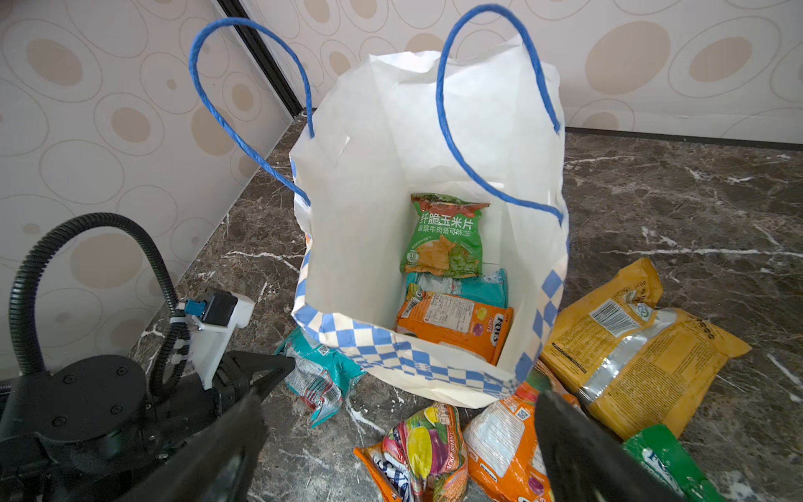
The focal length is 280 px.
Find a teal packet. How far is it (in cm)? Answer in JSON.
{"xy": [483, 288], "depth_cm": 40.9}
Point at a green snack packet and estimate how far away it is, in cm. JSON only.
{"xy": [444, 249], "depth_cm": 44.7}
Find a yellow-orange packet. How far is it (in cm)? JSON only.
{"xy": [637, 358], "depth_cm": 31.7}
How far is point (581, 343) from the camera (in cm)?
34.2
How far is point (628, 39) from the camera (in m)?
0.42
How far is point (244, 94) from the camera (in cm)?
71.0
